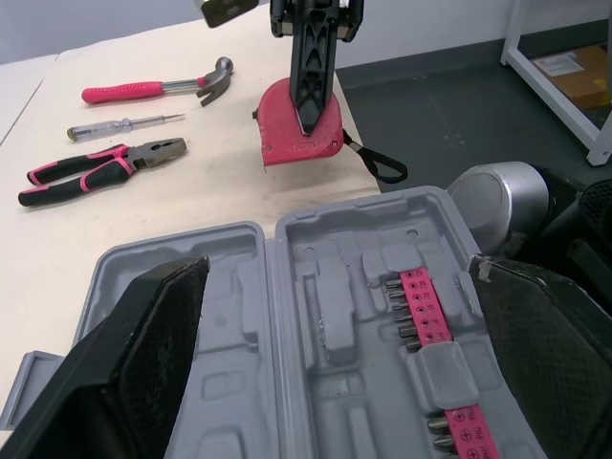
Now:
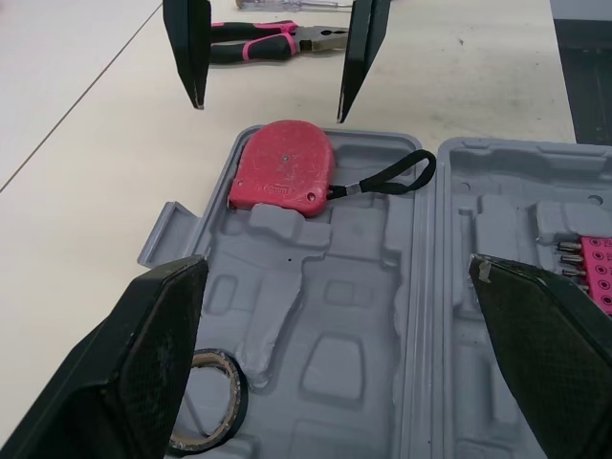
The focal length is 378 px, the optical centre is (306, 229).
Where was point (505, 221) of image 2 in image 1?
[339, 277]
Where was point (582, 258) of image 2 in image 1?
[403, 291]
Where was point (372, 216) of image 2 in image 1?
[232, 303]
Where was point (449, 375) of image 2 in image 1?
[314, 435]
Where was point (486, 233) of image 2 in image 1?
[325, 293]
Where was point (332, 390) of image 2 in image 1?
out of view
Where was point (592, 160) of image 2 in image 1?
[396, 204]
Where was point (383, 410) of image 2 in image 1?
out of view
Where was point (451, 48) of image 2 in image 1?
hidden
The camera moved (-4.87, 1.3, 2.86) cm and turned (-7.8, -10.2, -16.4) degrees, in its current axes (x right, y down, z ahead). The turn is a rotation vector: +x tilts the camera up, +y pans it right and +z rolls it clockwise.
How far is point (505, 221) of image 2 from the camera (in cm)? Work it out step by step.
Match in image 1: (339, 277)
Lens distortion: small
Corrected for the turn = (339, 277) rotated by (7.8, 10.2, 16.4) degrees = (399, 244)
Parallax in x = 399 - 505 = -106 px
Pixels from centre = 399 - 306 = 93 px
Depth = (focal length * move right - pixels from centre * move ahead) / parallax = (378 * (-4.87) - 93 * 2.86) / (-106) = (-1840.86 - 265.98) / (-106) = -2106.84 / (-106) = 19.9 cm
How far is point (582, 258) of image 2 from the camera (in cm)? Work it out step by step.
Match in image 1: (403, 291)
Lens distortion: small
Corrected for the turn = (403, 291) rotated by (7.8, 10.2, 16.4) degrees = (460, 277)
Parallax in x = 460 - 582 = -122 px
Pixels from centre = 460 - 306 = 154 px
Depth = (focal length * move right - pixels from centre * move ahead) / parallax = (378 * (-4.87) - 154 * 2.86) / (-122) = (-1840.86 - 440.44) / (-122) = -2281.3 / (-122) = 18.7 cm
